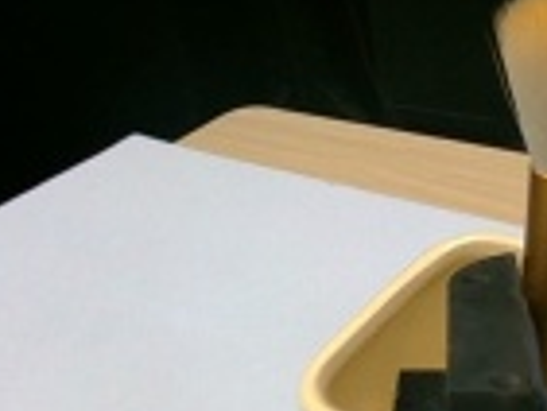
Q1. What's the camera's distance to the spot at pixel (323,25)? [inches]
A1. 65.2 in

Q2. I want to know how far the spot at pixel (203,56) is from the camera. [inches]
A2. 70.2 in

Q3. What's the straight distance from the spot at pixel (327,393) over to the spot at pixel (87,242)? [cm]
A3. 35.9 cm

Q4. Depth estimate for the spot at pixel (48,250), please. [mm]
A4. 547 mm

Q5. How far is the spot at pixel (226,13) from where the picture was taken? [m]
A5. 1.705 m

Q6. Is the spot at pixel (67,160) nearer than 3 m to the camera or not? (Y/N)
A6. Y

